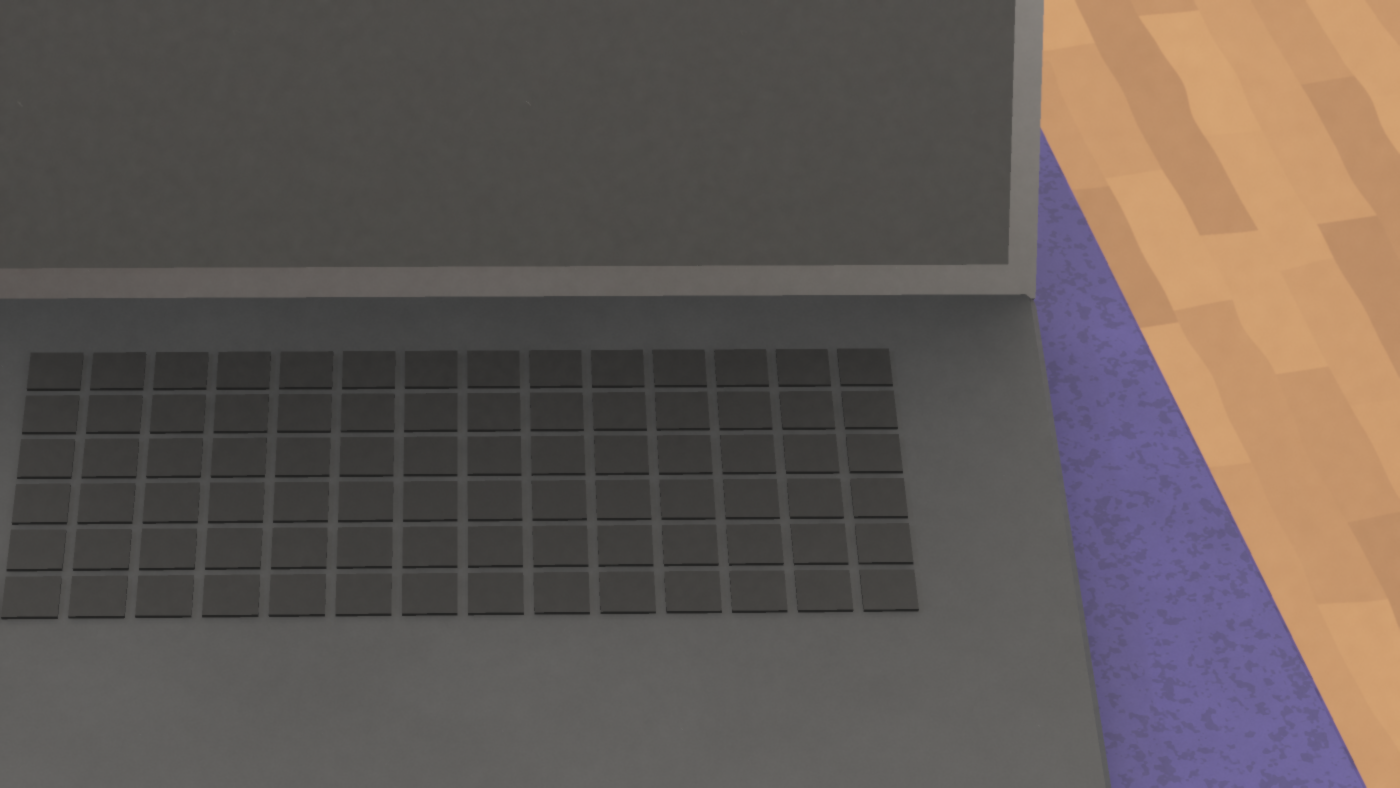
Seen from the camera, the surface at (161,357) lies at a depth of 4.0 feet.
The 3D distance between the surface at (1301,458) and the laptop at (530,398) comes to 4.5 feet.
The straight-line distance between the surface at (350,297) and the surface at (832,457) is 0.5 feet.
Measured from the camera, the laptop at (530,398) is 4.0 feet away.
Measured from the camera, the surface at (832,457) is 4.0 feet away.
The distance separating the surface at (103,505) and the surface at (185,93) is roughly 0.4 feet.
Measured from the camera, the surface at (824,418) is 4.0 feet away.
